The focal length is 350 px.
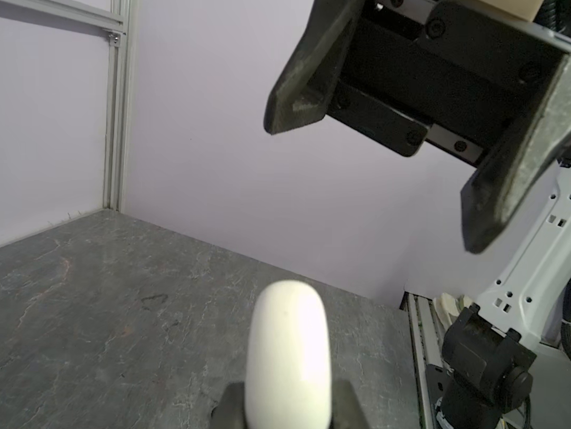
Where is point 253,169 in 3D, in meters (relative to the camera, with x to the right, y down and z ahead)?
(-0.068, -0.092, 0.776)

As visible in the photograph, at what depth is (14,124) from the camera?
1.992ft

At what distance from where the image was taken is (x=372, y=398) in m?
0.478

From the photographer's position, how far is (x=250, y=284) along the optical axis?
2.190 ft

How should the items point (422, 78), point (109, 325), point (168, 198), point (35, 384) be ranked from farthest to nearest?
1. point (168, 198)
2. point (109, 325)
3. point (35, 384)
4. point (422, 78)

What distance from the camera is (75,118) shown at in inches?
28.69

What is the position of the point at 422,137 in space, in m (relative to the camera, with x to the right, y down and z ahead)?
(0.066, -0.035, 0.172)

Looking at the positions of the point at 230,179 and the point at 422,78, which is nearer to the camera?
the point at 422,78

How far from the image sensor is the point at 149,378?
0.432m

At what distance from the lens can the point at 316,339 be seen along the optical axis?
0.287ft

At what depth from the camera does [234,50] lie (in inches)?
28.51

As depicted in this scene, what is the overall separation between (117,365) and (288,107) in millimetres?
426

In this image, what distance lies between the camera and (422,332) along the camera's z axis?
65.5 cm

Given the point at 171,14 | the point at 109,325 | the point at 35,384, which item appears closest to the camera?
the point at 35,384

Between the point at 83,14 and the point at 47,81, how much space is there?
135 millimetres

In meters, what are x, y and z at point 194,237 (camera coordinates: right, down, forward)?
(-0.216, 0.050, 0.853)

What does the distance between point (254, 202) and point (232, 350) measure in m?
0.355

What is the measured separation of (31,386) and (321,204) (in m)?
0.548

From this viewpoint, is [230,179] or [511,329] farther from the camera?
[230,179]

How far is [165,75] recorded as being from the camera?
775 mm

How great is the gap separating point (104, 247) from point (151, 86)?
0.351m

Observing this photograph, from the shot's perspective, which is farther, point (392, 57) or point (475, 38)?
point (392, 57)

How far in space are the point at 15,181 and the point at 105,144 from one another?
22.6 centimetres
